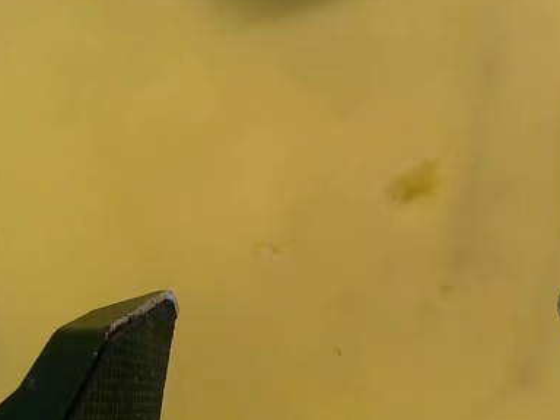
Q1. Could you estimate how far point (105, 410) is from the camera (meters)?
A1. 0.070m

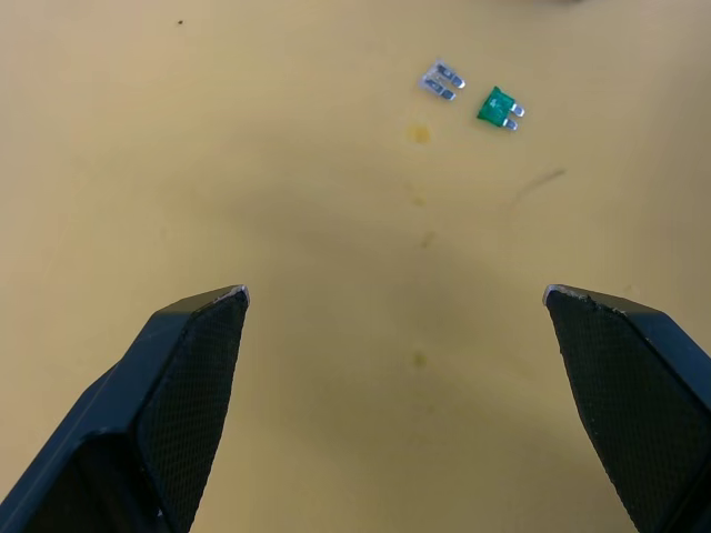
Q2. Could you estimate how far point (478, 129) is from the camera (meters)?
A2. 0.192m

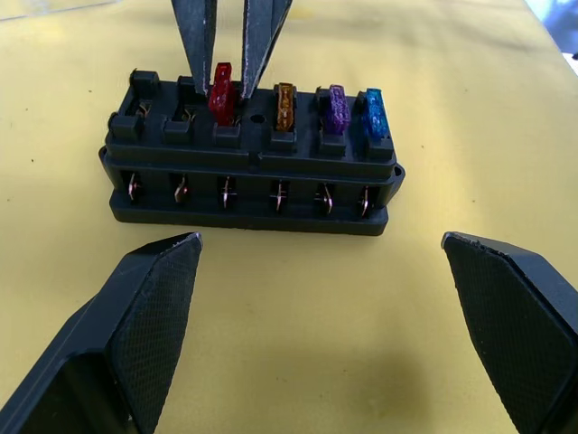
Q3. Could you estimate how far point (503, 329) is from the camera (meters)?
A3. 0.073m

